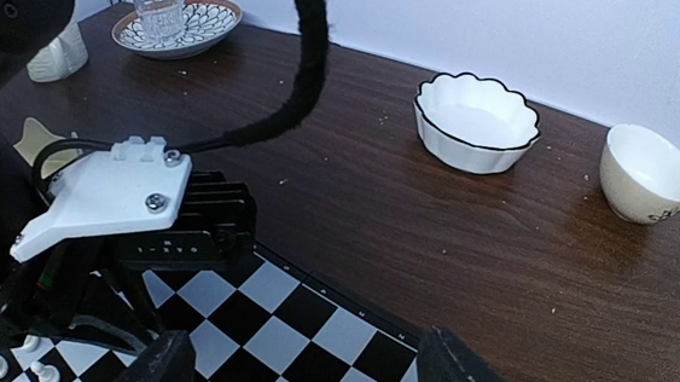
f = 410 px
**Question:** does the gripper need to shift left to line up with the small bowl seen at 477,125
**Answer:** no

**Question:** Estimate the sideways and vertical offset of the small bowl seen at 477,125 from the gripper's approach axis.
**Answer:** right 20.0cm, then down 7.9cm

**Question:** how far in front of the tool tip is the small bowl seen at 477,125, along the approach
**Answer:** 34.3cm

